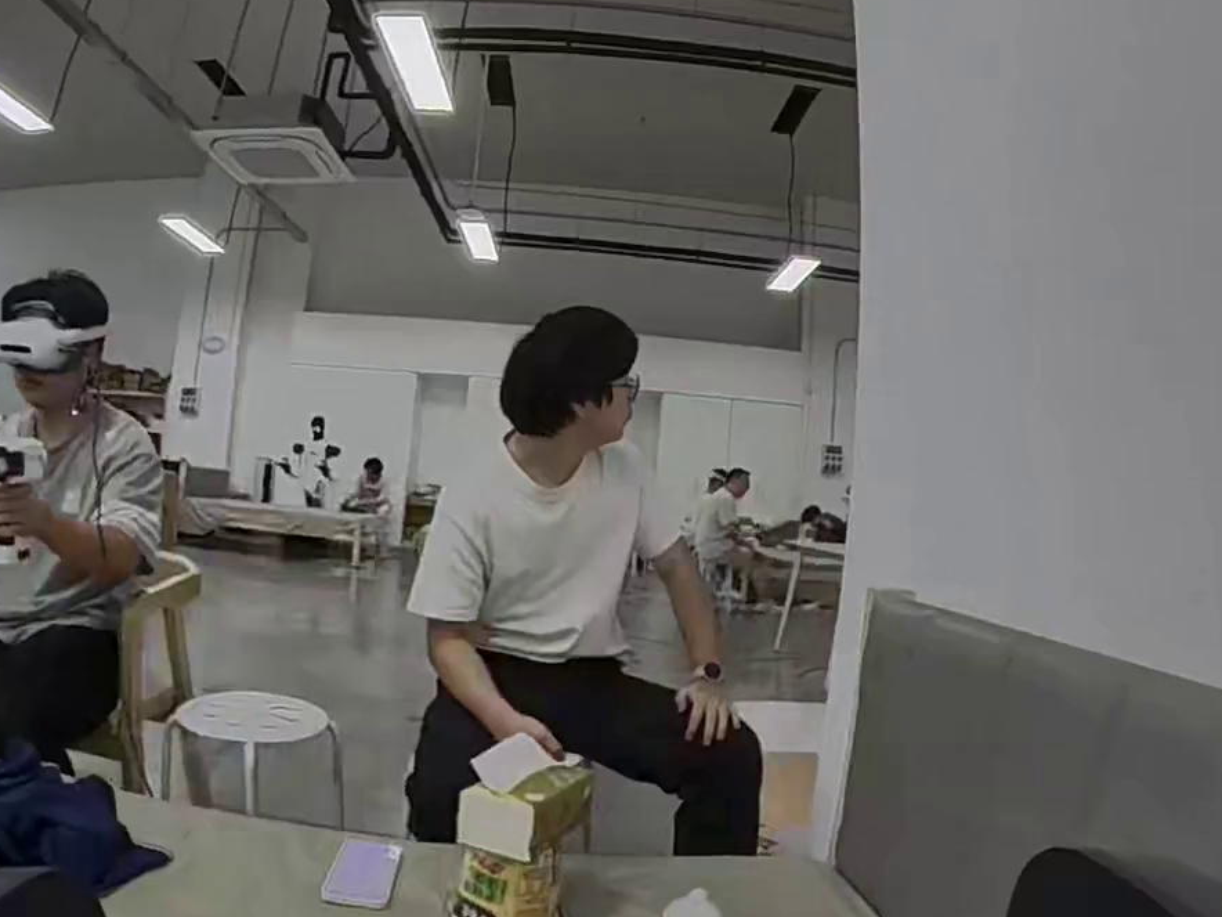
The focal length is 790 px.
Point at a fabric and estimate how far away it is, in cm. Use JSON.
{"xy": [101, 473], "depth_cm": 137.4}
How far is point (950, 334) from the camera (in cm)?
106.5
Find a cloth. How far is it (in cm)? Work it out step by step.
Location: (524, 562)
Endpoints: (444, 492), (624, 578)
Size in the image = sqrt((624 - 444)^2 + (578 - 492)^2) = 199 px
Actual size: about 37.2 cm
Depth = focal length * actual size / size in the image = 790 * 37.2 / 199 = 147.7 cm
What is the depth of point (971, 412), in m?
0.99
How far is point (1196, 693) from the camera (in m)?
0.41
